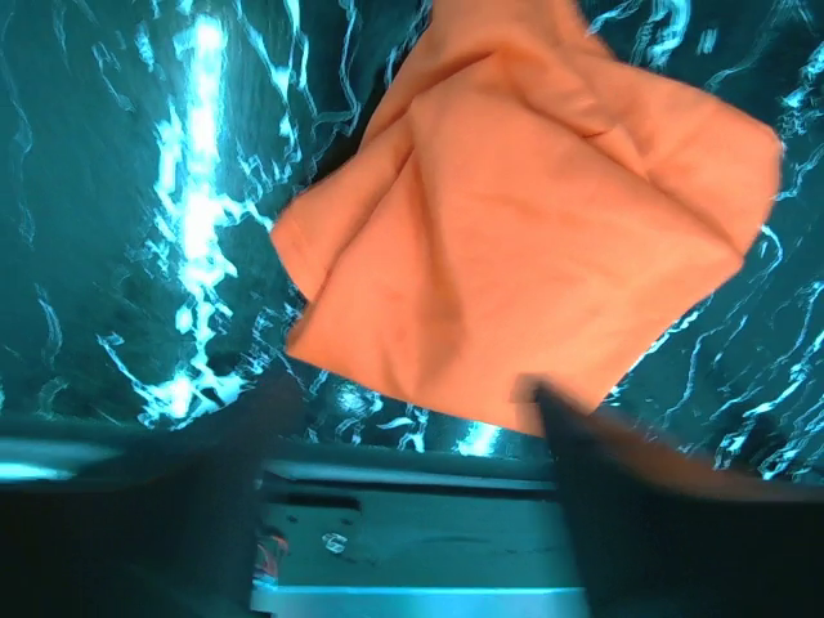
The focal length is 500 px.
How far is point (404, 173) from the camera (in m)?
0.220
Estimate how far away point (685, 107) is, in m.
0.235
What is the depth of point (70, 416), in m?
0.300
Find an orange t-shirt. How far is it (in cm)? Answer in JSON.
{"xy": [515, 219], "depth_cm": 22.2}
